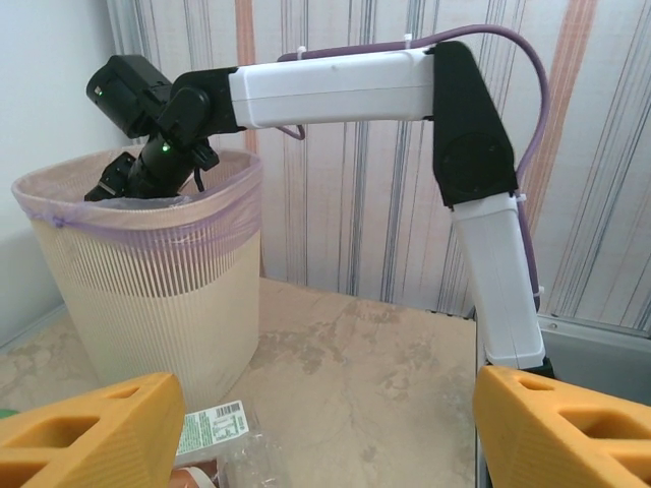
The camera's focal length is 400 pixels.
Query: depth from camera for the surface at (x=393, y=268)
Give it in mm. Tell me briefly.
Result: The camera is 802 mm from the surface at (x=393, y=268).
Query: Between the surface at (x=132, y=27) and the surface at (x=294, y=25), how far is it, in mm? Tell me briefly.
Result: That's roughly 340 mm.
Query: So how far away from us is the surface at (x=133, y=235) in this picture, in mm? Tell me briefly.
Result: 380 mm.
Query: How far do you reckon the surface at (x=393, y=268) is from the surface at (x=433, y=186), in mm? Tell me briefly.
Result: 189 mm
